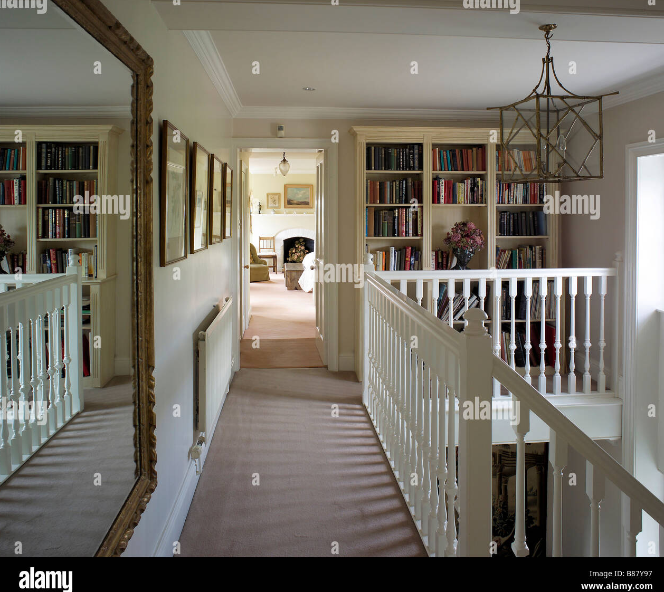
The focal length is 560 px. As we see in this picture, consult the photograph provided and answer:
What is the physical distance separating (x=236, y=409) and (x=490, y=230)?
2.77m

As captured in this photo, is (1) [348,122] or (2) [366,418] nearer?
(2) [366,418]

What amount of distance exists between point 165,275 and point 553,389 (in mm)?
3282

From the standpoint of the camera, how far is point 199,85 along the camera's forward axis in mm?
3319

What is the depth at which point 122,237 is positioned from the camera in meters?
1.64

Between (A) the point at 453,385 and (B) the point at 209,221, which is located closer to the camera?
(A) the point at 453,385

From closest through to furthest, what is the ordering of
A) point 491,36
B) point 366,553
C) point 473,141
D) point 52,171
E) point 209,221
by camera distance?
point 52,171
point 366,553
point 491,36
point 209,221
point 473,141

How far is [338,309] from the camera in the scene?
208 inches

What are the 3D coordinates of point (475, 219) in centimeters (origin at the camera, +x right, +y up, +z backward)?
(139, 74, -538)

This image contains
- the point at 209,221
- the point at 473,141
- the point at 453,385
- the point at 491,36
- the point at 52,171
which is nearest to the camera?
the point at 52,171

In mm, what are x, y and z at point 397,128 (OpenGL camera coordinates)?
(574, 1473, -4901)

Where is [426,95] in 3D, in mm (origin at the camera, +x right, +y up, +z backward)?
(777, 1644, -4564)

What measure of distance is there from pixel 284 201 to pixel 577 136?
8.48 meters

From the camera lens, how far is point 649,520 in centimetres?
434

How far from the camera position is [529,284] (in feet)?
12.9

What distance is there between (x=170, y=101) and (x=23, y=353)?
5.74 feet

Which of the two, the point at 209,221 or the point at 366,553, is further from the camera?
the point at 209,221

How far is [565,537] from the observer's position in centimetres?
523

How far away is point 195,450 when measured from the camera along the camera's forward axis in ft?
9.76

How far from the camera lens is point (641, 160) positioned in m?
4.27

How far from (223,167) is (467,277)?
2013 mm
